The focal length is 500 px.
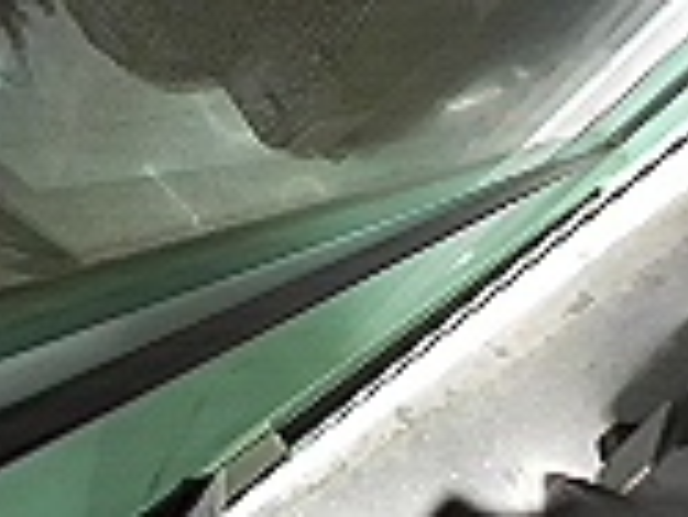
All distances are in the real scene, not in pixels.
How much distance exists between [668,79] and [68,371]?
0.73 metres

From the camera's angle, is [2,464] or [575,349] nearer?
[2,464]

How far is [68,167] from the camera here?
0.540 feet

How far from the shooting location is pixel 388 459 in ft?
4.16

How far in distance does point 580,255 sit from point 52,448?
90.4 centimetres

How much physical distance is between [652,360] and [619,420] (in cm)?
13.3

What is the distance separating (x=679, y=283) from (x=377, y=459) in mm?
798

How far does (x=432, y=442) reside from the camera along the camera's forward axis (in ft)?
3.87

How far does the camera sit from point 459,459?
45.05 inches

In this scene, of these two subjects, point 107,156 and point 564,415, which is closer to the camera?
point 107,156

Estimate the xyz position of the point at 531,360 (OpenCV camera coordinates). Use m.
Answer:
(0.365, 0.200, 1.000)

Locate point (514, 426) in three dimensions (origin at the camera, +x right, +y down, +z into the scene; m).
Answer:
(0.351, 0.347, 1.051)

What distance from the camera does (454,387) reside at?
111.4cm

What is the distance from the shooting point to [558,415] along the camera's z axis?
99.2 centimetres

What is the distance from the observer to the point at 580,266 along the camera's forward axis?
35.79 inches

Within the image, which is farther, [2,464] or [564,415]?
[564,415]

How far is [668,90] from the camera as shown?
2.174 feet

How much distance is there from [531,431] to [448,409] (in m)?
0.18

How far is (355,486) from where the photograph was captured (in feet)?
4.43

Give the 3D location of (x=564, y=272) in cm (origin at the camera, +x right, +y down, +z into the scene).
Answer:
(39.6, 2.5, 92.5)

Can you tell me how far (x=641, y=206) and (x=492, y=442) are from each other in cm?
56.7
